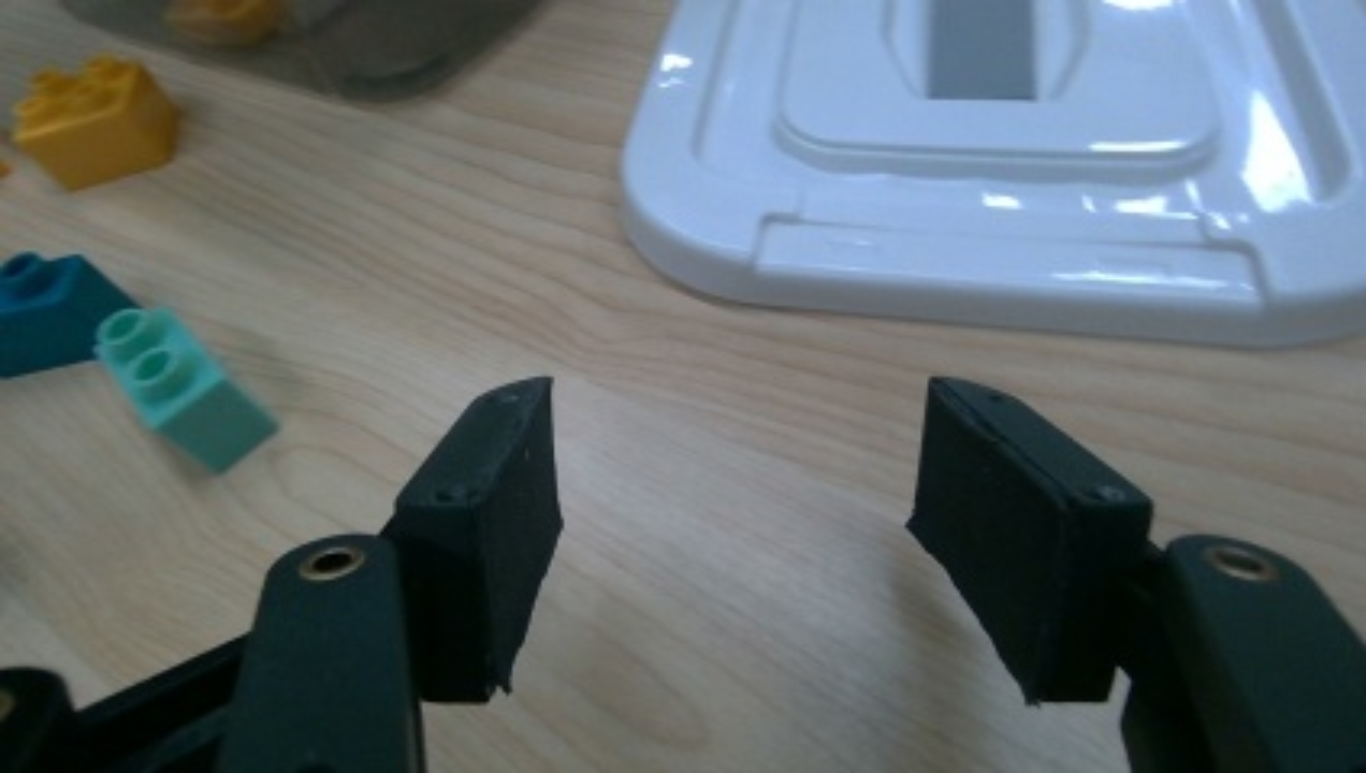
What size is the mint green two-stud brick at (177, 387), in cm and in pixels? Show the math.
Physical span ≈ 4.0 cm
Edges: (109, 316), (242, 455)
Apparent span = √((242 − 109)² + (455 − 316)²) = 192 px
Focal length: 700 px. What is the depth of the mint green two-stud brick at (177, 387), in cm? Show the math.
Distance from the camera = focal length × physical span ÷ apparent span = 700 × 4.0 ÷ 192 = 14.6 cm
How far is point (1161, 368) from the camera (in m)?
0.131
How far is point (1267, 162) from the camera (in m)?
0.147
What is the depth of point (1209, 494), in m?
0.116
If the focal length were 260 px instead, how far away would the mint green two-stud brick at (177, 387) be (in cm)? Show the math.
Distance from the camera = focal length × physical span ÷ apparent span = 260 × 4.0 ÷ 192 = 5.4 cm
